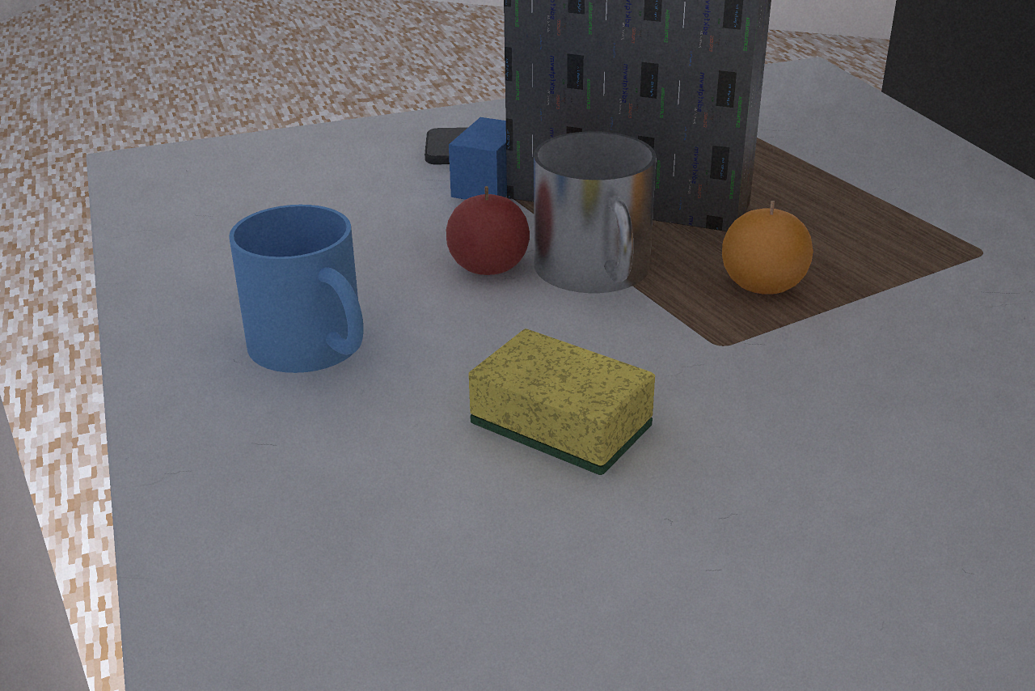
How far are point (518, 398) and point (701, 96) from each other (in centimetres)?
33.1

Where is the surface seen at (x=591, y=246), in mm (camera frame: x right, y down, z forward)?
(53, -71, 839)

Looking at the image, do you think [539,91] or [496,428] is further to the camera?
[539,91]

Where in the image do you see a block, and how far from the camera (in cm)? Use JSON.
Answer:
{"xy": [479, 159], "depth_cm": 97.2}

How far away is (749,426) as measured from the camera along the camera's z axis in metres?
0.719

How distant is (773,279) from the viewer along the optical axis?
825 millimetres

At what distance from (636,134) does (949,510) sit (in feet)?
1.334

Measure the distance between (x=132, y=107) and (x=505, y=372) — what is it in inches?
124.83

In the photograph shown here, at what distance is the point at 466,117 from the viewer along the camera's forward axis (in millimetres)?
1159

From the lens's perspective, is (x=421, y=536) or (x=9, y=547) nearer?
(x=421, y=536)

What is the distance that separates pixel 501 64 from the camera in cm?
385.0

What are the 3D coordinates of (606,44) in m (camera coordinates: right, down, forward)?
(0.068, -0.232, 0.897)

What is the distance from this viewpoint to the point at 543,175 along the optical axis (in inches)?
32.74

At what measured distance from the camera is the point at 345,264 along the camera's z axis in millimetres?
759

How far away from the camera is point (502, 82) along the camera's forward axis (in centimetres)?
369.9

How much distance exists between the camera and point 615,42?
35.15 inches

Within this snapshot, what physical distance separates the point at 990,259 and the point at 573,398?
41.1 cm

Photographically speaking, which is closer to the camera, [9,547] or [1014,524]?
[1014,524]
